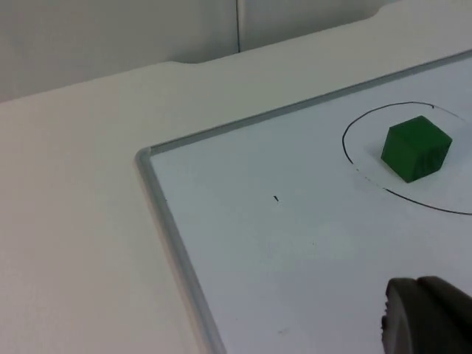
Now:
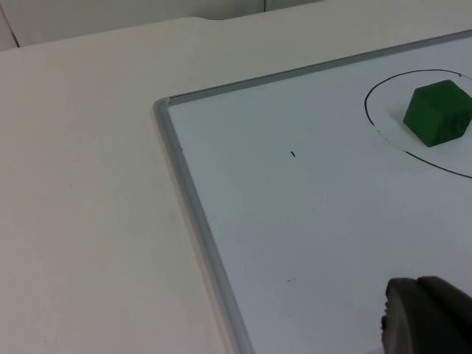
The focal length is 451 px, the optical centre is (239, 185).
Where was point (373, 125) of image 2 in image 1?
[352, 163]
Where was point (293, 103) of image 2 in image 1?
[273, 145]
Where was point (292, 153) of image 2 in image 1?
[275, 197]
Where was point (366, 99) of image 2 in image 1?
[343, 138]
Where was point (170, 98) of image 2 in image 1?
[152, 148]
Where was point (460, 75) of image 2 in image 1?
[433, 107]
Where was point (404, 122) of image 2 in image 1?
[382, 158]
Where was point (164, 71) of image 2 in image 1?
[145, 120]
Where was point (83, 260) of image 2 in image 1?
[72, 325]
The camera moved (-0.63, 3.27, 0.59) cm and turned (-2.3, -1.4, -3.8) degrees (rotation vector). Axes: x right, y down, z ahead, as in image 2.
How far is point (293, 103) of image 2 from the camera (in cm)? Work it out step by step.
In image 1: (273, 145)
Lens distortion: small
Corrected for the turn = (273, 145) rotated by (2.3, 1.4, 3.8) degrees = (287, 129)
Disparity in y = 129 - 103 = 26 px
Pixels from centre = 129 - 185 = -56 px
Depth = (focal length * move down - pixels from centre * move ahead) / disparity = (451 * 3.27 - (-56) * 0.59) / 26 = (1474.77 - (-33.04)) / 26 = 1507.81 / 26 = 58.0 cm
